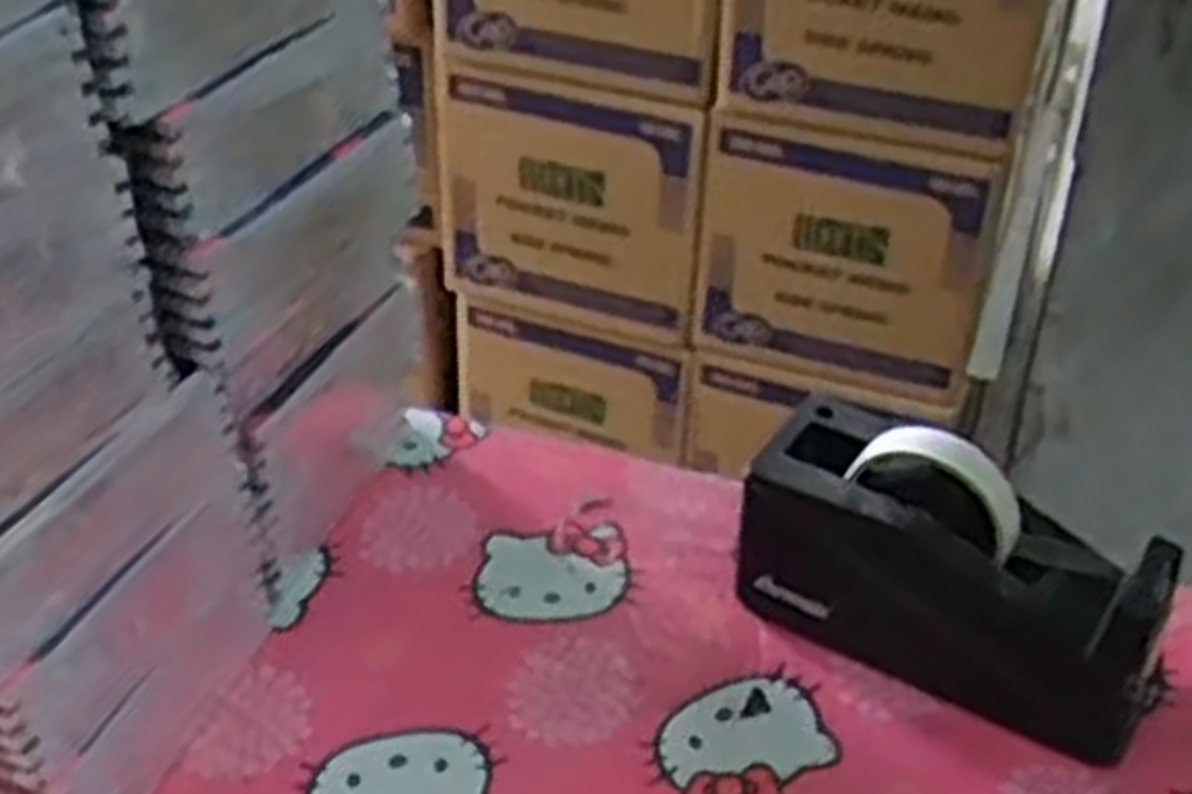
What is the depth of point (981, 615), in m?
0.657
